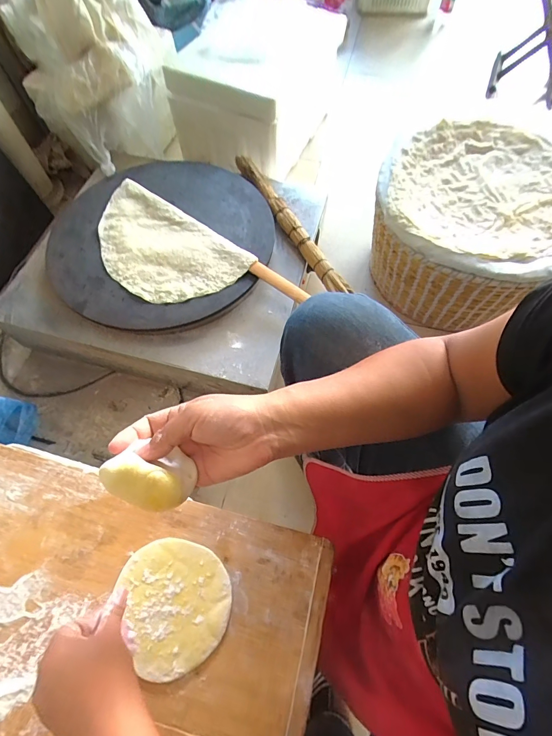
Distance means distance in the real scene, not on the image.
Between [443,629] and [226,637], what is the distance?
0.275m

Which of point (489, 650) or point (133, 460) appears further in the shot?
point (133, 460)

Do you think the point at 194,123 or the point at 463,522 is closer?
the point at 463,522

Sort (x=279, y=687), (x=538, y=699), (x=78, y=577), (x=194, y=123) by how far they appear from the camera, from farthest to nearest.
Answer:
(x=194, y=123) → (x=78, y=577) → (x=279, y=687) → (x=538, y=699)

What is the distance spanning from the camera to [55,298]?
2.569 ft

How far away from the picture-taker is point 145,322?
2.387ft

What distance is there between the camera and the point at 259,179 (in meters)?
0.934

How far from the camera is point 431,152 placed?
2.761 ft

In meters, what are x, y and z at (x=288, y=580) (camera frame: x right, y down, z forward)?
(0.015, 0.270, 0.453)

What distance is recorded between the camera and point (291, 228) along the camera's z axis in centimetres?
86.4

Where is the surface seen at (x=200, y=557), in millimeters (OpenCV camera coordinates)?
(-97, 243, 458)

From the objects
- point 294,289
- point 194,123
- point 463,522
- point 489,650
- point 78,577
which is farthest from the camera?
point 194,123

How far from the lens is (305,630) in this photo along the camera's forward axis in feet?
1.415

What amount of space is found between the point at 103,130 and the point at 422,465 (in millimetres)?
1213

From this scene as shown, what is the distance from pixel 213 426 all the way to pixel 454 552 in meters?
0.210

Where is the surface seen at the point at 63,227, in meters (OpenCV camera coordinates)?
(-0.512, -0.338, 0.861)

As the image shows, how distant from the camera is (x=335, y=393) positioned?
33.1 centimetres

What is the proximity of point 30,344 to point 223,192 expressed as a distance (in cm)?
61.4

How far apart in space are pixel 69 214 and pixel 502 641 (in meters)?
1.071

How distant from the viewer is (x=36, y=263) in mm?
832

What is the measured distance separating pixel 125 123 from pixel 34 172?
0.373 m

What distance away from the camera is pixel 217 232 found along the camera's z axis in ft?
2.735

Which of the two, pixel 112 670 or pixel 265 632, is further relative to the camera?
pixel 265 632
